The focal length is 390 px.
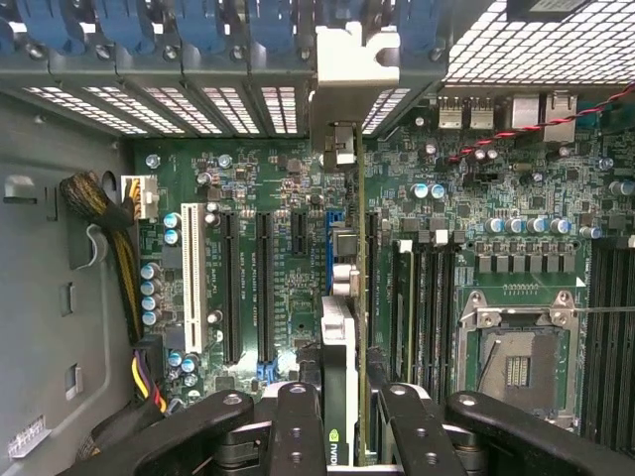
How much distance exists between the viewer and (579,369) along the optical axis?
247 mm

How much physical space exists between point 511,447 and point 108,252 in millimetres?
203

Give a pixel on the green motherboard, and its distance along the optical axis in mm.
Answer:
[247,178], 231 mm

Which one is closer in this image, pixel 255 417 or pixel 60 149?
pixel 255 417

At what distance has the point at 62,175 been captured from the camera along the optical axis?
0.17 metres

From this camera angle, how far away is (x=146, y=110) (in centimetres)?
16.5

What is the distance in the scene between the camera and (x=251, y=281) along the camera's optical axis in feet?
0.77

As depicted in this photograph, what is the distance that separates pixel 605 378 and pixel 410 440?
23.3 centimetres

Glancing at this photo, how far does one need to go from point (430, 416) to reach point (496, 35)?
0.435 feet

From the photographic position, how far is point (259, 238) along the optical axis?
9.02 inches

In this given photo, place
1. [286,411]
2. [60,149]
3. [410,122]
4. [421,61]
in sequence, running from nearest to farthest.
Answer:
1. [286,411]
2. [421,61]
3. [60,149]
4. [410,122]

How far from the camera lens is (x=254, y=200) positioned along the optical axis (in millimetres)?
232

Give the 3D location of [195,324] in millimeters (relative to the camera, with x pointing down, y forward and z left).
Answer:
(47, 223, 69)

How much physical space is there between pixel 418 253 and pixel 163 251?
5.87 inches

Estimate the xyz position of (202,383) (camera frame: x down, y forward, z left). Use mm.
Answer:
(87, 240, 70)

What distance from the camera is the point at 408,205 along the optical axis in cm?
23.4

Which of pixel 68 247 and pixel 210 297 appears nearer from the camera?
pixel 68 247

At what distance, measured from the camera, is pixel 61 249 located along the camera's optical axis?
17.0cm
